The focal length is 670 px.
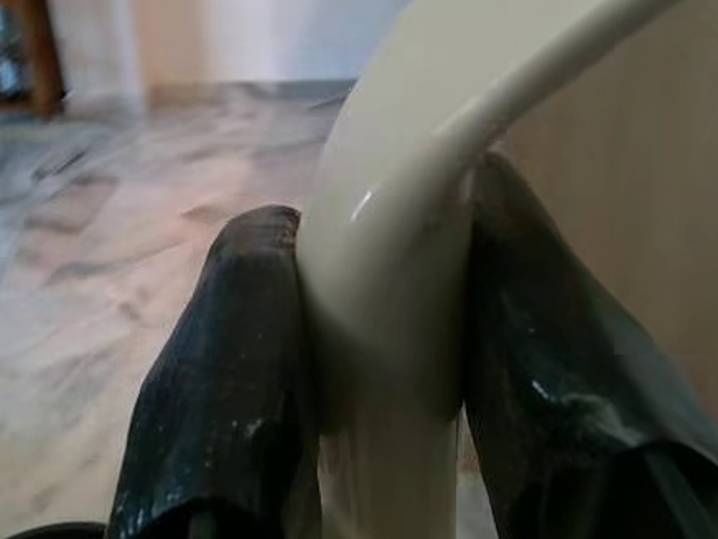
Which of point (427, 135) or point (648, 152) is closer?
point (427, 135)

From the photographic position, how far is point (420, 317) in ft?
0.232

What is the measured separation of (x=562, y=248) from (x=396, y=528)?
0.155 feet

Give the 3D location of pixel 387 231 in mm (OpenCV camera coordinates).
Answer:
(3, -4, 64)

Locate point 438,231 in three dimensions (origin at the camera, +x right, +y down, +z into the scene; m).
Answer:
(0.008, -0.004, 0.066)

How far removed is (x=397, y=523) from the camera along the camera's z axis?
0.095 metres

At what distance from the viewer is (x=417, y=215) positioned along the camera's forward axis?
0.207 feet

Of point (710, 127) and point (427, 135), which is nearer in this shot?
point (427, 135)

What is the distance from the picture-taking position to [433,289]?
0.069 metres

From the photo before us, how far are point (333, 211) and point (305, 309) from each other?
12 mm

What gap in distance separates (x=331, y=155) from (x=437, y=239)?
0.015 metres

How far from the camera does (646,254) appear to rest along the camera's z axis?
0.869 meters

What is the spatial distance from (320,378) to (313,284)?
0.041 feet

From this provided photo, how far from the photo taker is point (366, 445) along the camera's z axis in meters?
0.083

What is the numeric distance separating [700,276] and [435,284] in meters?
0.917

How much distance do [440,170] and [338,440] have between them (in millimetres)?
39

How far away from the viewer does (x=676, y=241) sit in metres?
0.859

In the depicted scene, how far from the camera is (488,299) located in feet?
0.226

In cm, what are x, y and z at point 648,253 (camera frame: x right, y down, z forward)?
(35.9, -2.3, 86.8)

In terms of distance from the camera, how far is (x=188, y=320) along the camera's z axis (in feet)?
0.226
